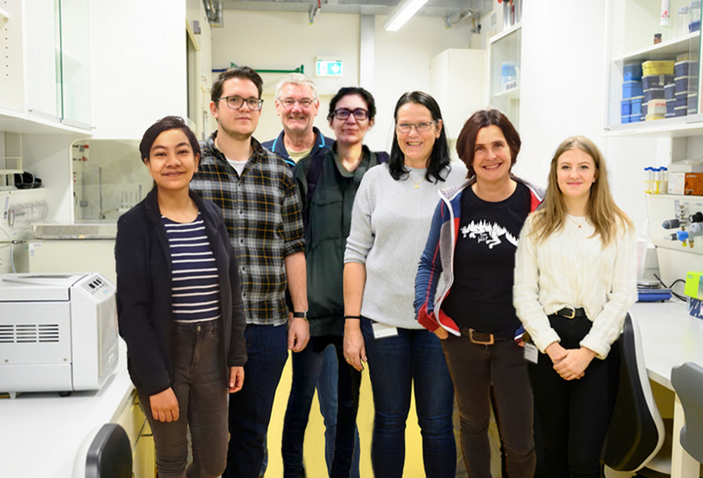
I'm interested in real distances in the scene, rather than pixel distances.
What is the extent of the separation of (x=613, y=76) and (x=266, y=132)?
3.88 metres

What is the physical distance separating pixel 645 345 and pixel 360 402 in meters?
0.91

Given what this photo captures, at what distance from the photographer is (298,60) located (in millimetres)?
6484

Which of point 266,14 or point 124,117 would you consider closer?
point 124,117

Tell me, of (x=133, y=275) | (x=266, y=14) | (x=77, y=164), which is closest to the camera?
(x=133, y=275)

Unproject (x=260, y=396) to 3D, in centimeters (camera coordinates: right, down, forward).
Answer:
(-25, 43, 179)

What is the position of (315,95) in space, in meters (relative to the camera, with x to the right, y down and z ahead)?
(-0.11, -0.46, 2.08)

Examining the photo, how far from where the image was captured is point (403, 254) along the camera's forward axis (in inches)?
67.5

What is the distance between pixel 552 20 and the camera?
325 centimetres

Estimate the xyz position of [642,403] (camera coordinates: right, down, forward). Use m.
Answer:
(0.77, 0.43, 1.71)

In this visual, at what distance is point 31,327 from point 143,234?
1.73 feet

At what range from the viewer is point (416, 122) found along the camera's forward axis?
5.56 ft

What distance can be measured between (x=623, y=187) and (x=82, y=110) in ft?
7.81

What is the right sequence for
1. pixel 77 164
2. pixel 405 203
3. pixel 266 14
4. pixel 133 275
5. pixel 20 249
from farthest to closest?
1. pixel 266 14
2. pixel 77 164
3. pixel 20 249
4. pixel 405 203
5. pixel 133 275

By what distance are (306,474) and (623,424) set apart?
1048 mm

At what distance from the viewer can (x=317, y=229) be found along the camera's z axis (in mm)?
1930

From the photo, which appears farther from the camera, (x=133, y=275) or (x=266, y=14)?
(x=266, y=14)

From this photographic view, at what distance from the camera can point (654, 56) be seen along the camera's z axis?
2.60 meters

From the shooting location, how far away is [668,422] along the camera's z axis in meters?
1.98

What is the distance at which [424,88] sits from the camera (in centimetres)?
660

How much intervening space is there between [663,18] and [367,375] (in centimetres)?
185

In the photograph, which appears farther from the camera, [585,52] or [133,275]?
[585,52]

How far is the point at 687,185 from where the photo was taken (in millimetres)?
2674
